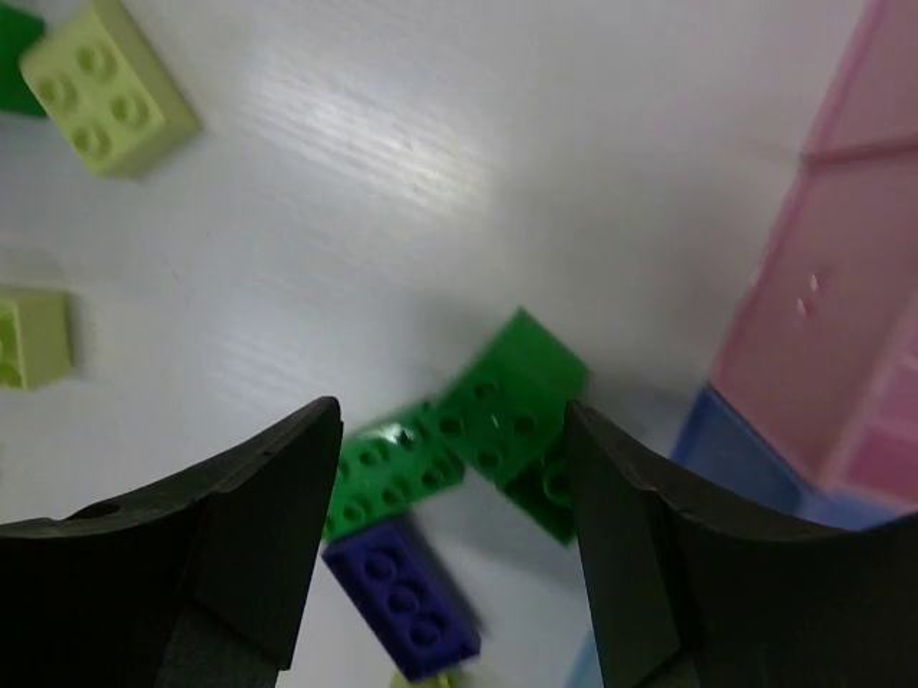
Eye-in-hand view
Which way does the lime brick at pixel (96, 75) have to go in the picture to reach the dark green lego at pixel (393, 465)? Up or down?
down

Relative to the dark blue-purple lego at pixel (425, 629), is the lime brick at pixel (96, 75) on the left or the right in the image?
left

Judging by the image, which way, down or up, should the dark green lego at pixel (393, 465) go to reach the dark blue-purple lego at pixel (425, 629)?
down

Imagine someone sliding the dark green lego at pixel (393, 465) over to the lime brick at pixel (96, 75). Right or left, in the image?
left

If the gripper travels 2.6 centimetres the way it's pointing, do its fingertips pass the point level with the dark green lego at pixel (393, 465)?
yes

